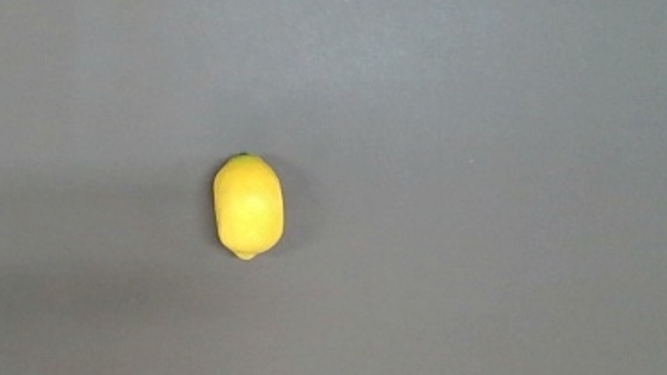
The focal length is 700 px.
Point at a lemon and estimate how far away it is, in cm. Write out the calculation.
Location: (247, 202)
Edge pixels: (243, 153), (255, 257)
Span in pixels = √((255 − 243)² + (257 − 153)²) = 105 px
Physical span ≈ 8.9 cm
Depth = focal length × physical span ÷ span in pixels = 700 × 8.9 ÷ 105 = 59.3 cm
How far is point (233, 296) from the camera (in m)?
0.648
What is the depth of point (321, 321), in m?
0.652
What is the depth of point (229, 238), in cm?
59.8
